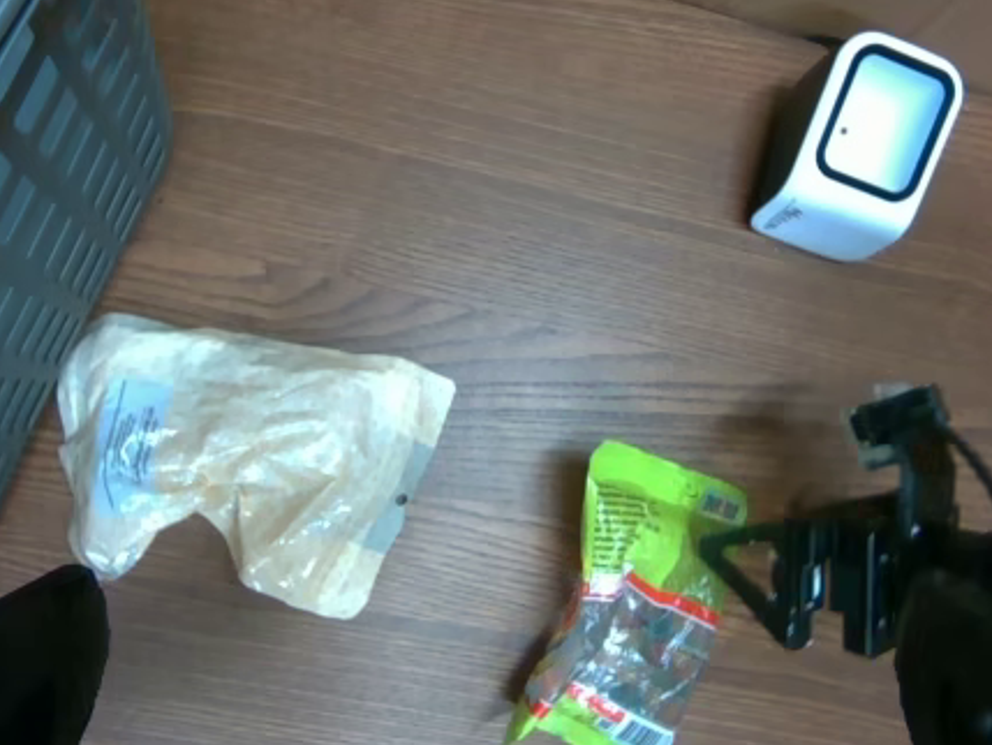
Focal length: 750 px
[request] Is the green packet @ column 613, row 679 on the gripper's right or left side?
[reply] Relative to my fingers, the green packet @ column 613, row 679 is on my right.
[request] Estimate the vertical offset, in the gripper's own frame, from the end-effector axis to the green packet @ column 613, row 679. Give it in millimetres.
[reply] Looking through the wrist camera, the vertical separation between the gripper's forward line and the green packet @ column 613, row 679 is 284 mm down.
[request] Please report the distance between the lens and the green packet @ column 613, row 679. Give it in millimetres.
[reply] From where the picture was taken, the green packet @ column 613, row 679 is about 423 mm away.
